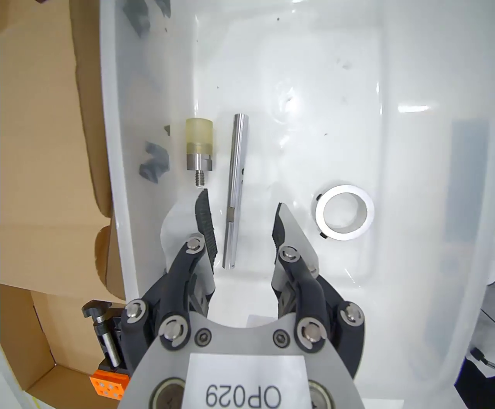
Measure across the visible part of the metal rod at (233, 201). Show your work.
Real span ~ 15.8 cm
Edges: (227, 269), (242, 114)
Span in pixels = sqrt((242 - 227)**2 + (269 - 114)**2) = 156 px
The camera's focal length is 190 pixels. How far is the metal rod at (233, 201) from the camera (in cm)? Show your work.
Distance = focal length * real span / span in pixels = 190 * 15.8 / 156 = 19.2 cm
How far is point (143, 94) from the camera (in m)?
0.12
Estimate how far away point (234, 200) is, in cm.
18.8
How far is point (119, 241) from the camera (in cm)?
11.4
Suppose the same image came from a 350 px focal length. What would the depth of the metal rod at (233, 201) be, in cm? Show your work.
Distance = focal length * real span / span in pixels = 350 * 15.8 / 156 = 35.4 cm
